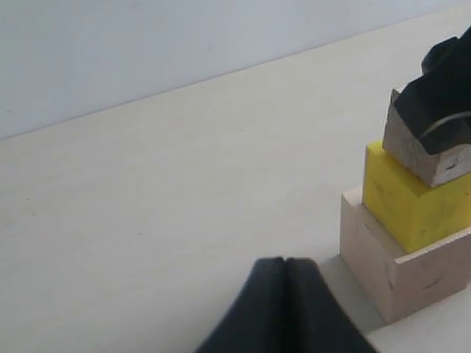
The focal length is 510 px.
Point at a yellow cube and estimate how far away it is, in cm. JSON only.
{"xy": [417, 213], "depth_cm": 34.0}
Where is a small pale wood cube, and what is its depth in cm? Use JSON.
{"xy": [403, 282], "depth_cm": 38.3}
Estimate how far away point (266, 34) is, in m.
0.701
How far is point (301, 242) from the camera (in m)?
0.482
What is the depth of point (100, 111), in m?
0.656
